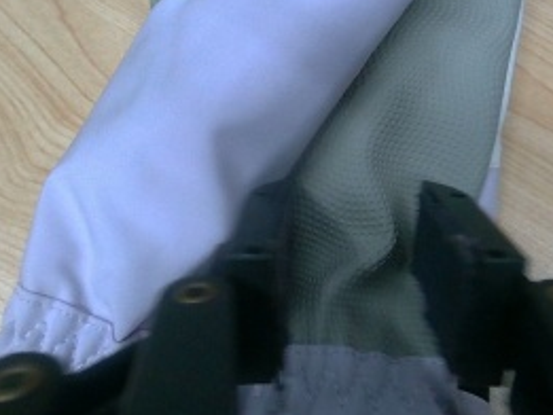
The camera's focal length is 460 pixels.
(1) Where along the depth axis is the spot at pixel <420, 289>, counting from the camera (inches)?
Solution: 3.6
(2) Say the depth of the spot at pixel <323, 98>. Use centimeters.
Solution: 9.5
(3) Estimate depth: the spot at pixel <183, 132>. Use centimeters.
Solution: 8.4
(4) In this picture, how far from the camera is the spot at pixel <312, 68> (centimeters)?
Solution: 9.0
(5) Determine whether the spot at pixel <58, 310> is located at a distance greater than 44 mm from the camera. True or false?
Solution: true
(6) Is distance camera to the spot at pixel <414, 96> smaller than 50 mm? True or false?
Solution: false
